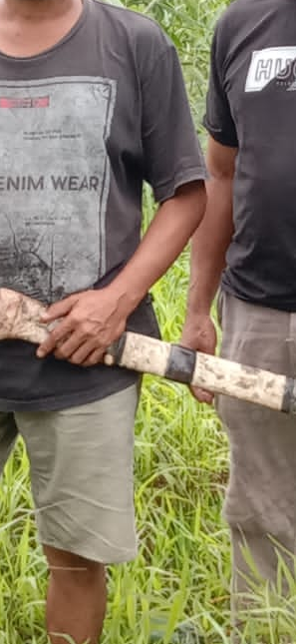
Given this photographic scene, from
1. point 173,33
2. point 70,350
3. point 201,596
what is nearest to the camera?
point 70,350

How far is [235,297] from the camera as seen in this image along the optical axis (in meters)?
3.20

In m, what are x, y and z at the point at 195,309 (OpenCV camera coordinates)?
(0.11, -0.03, 3.40)

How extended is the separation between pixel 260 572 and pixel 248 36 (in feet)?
3.89

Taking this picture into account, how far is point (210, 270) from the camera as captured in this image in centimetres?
339

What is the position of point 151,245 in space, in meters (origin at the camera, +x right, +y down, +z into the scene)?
(0.01, -0.15, 3.02)

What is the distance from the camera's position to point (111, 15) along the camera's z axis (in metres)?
3.09

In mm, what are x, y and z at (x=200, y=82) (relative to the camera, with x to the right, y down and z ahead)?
(207, -935, 5854)

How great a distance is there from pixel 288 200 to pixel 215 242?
0.39 meters

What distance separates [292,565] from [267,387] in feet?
1.76

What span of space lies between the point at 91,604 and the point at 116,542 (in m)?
0.18

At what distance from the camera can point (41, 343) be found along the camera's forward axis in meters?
2.97

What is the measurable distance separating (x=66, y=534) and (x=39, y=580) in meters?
0.54

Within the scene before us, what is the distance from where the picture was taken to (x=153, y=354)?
9.93 feet

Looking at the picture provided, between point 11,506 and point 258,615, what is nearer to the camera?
point 258,615

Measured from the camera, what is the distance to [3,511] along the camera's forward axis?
3.91m

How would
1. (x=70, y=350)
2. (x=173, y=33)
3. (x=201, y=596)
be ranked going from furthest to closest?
(x=173, y=33), (x=201, y=596), (x=70, y=350)

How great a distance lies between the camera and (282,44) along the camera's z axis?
3.00 metres

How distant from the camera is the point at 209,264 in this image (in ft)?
11.1

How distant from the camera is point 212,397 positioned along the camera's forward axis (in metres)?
3.34

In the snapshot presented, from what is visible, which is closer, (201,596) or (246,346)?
(246,346)

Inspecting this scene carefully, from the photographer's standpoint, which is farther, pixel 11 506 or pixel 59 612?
pixel 11 506

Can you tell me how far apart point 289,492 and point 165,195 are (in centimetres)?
71
